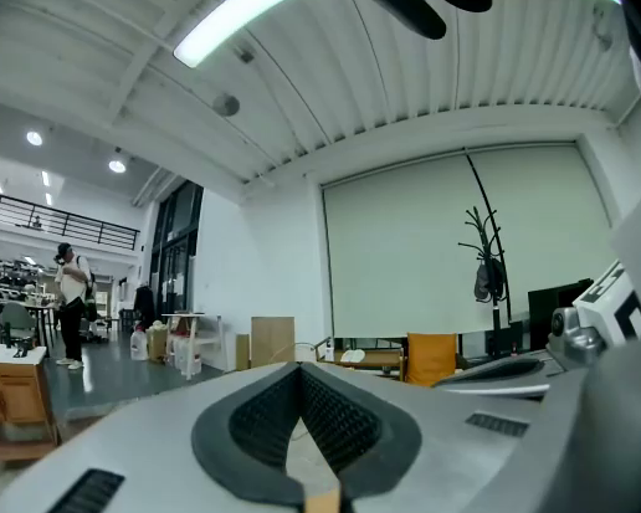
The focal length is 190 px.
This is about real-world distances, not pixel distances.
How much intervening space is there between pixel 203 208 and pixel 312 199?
2.439m

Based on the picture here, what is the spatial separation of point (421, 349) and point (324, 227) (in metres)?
1.604

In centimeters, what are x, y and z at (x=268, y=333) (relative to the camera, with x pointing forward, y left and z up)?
(200.5, 59.0, -89.7)

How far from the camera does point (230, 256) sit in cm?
256.6

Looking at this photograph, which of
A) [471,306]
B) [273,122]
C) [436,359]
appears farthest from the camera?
[273,122]

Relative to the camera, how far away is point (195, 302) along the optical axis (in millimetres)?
2729

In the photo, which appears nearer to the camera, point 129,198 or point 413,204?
point 413,204

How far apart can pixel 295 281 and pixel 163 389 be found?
6.020 feet

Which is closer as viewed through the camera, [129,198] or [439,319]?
[439,319]

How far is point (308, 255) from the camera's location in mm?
2040

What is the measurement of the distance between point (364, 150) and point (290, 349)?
231.9 centimetres

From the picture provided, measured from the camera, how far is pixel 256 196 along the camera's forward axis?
8.492 ft

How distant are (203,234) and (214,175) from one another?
1.321 metres

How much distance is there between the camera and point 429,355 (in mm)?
1262

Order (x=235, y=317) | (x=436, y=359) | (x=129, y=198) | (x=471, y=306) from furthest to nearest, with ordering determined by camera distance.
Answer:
(x=129, y=198) → (x=235, y=317) → (x=471, y=306) → (x=436, y=359)

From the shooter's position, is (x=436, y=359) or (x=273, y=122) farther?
(x=273, y=122)

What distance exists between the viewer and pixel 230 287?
2.439m

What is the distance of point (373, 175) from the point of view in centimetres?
216.8

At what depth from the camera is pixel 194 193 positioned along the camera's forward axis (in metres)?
3.912

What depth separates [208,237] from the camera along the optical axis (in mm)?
2925

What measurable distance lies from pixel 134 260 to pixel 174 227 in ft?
6.160

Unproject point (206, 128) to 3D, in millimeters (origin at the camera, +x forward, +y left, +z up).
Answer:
(1558, 1144, 1377)

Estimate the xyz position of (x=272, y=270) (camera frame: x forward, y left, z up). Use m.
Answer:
(2.194, 0.575, -0.162)
